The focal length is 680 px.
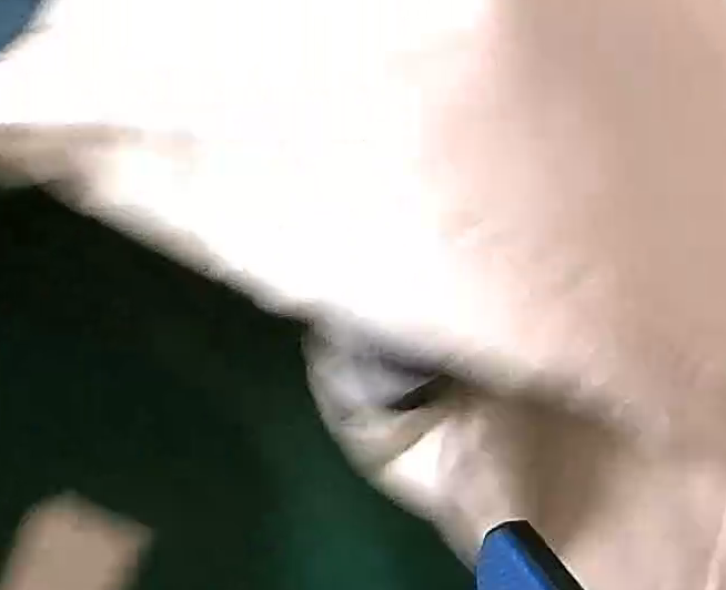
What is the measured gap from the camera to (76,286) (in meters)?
0.148

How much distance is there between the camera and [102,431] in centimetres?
14.4

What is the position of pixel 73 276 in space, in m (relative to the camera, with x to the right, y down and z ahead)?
(-0.067, -0.005, 0.148)

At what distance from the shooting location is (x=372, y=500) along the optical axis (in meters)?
0.159

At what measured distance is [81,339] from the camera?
14.6 centimetres

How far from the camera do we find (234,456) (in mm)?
153

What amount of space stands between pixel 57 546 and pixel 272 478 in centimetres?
5.3

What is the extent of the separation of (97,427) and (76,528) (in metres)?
0.024

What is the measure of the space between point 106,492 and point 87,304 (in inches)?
1.74

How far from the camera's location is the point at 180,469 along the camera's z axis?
14.8 centimetres

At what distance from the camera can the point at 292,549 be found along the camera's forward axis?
0.152 m

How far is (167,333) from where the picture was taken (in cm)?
15.3

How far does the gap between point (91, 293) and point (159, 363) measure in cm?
2.3

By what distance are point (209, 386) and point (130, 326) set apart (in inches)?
0.91

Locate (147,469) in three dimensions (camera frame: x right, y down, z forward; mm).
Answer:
(-48, 40, 146)

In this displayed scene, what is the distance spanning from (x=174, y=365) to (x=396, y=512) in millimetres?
64

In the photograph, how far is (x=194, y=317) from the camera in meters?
0.155

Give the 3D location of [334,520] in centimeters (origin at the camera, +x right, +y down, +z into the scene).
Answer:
(-0.5, 5.3, 15.6)
